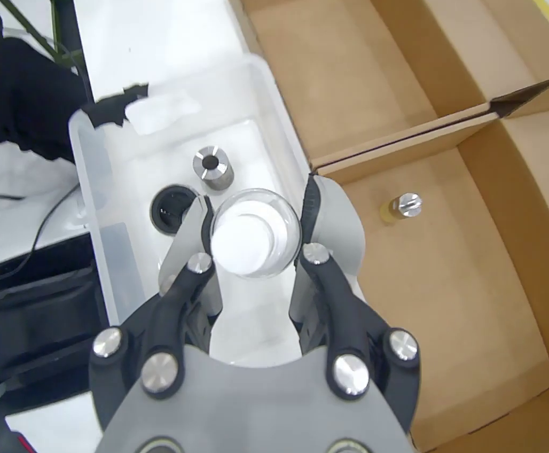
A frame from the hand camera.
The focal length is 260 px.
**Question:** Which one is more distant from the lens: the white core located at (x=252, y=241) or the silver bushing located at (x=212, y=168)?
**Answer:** That would be the silver bushing.

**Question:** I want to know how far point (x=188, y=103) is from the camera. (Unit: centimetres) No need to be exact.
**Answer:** Approximately 25 cm.

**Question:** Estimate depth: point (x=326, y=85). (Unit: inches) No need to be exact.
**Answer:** That's 13 in.

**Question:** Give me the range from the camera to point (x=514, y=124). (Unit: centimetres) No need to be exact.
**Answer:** Close to 25 cm.

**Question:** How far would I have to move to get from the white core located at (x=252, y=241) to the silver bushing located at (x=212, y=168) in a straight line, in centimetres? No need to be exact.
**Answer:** My estimate is 19 cm.

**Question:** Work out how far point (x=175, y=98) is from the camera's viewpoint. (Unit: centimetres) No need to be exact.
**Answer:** Approximately 24 cm.

